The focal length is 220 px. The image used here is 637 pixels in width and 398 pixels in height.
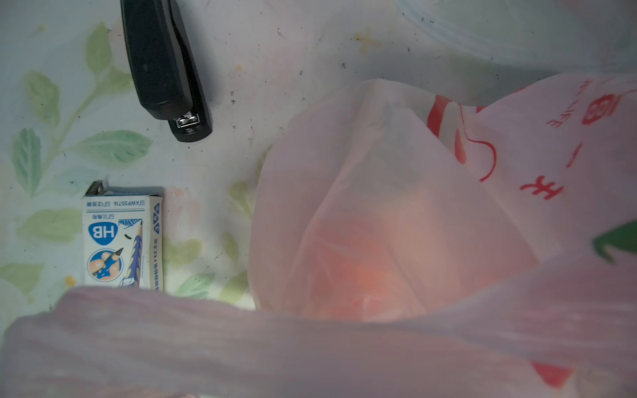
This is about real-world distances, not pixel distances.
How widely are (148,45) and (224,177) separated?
8.7 centimetres

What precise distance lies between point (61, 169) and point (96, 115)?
4.6 cm

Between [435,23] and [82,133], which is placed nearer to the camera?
[82,133]

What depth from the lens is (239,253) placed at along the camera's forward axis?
185 mm

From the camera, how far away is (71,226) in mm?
170

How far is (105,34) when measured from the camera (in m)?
0.171

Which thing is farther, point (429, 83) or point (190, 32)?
point (429, 83)

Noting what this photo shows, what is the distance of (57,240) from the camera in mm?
169

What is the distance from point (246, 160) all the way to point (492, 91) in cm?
23.2

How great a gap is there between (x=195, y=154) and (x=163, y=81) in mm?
54

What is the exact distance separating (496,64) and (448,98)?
5.7cm

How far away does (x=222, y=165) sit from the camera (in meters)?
0.183

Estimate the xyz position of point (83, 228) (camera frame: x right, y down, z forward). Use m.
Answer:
(-0.166, 0.009, 0.162)

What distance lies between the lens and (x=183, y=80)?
0.458 feet

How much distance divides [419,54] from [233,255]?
0.760 feet

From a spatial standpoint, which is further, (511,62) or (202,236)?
(511,62)

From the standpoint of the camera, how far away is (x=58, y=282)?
0.169 meters

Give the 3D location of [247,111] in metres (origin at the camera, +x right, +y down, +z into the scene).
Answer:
(-0.052, -0.079, 0.184)

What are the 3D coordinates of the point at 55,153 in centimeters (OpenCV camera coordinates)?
(-19.4, -4.4, 16.9)

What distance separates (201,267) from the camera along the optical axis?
18.2 cm

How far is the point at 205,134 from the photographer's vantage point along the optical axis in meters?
0.177
